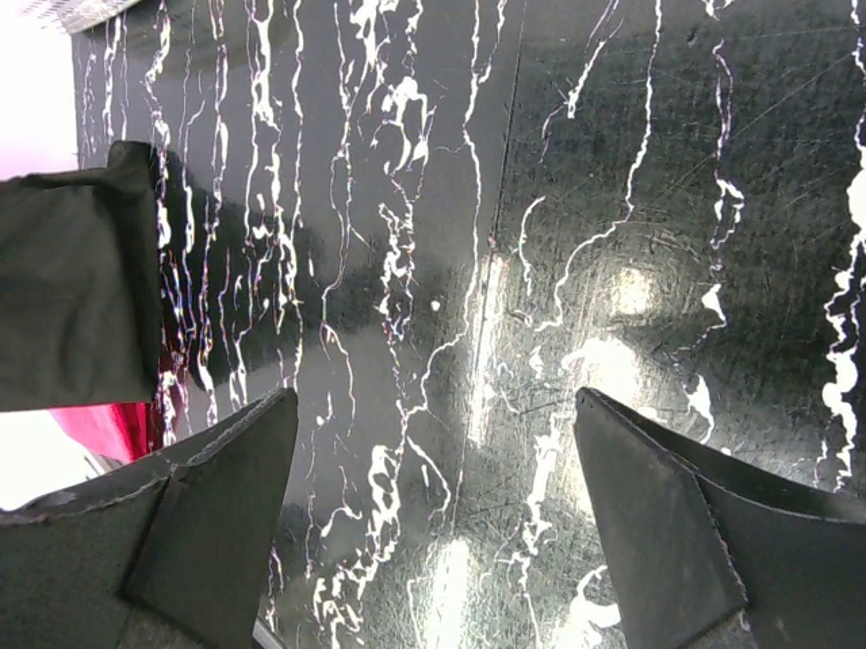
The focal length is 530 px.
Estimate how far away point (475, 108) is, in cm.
22.8
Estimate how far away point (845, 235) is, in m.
0.149
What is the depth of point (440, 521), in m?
0.271
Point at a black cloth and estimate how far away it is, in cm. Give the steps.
Location: (79, 257)
Edges: (80, 171), (80, 404)
Span in the image = 404 - 171 = 233 px
True span ~ 20.0 cm
Depth = focal length * true span / span in the image = 530 * 20.0 / 233 = 45.5 cm
